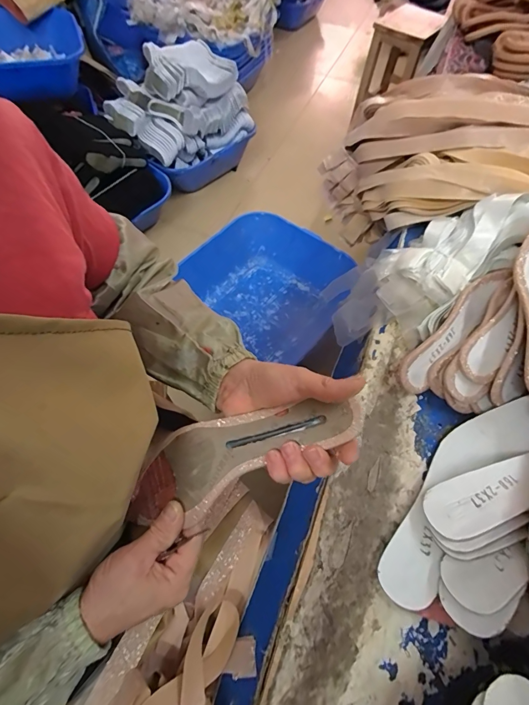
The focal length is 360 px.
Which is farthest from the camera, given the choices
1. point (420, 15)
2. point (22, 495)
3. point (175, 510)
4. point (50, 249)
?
point (420, 15)

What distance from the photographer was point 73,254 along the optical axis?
25.0 cm

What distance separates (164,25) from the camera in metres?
1.562

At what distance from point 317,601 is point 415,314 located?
1.106 feet

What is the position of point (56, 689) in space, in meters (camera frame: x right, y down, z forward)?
(-0.149, 0.241, 0.260)

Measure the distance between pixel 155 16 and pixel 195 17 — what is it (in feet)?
0.592

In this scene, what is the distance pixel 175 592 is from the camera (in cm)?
28.0

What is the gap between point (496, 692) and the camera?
233 mm

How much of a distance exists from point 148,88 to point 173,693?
5.646ft

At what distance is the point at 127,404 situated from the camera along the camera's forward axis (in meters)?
0.262

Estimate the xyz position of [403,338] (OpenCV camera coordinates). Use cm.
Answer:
(17.7, -1.8, 46.5)

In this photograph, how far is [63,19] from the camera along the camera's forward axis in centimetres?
137.2

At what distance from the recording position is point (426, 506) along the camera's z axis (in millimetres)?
332

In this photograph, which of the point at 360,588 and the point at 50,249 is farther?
the point at 360,588

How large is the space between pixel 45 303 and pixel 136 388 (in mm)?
84

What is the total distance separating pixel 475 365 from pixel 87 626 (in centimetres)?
42.1

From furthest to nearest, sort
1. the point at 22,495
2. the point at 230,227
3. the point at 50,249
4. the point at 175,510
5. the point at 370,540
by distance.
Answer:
1. the point at 230,227
2. the point at 370,540
3. the point at 175,510
4. the point at 50,249
5. the point at 22,495

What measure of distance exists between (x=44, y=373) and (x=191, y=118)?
1.489m

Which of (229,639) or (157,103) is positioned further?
(157,103)

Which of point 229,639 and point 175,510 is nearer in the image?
point 175,510

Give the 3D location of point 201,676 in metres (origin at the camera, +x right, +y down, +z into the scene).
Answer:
(-0.059, 0.301, 0.339)

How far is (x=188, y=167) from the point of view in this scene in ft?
4.863

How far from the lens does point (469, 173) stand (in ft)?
1.642
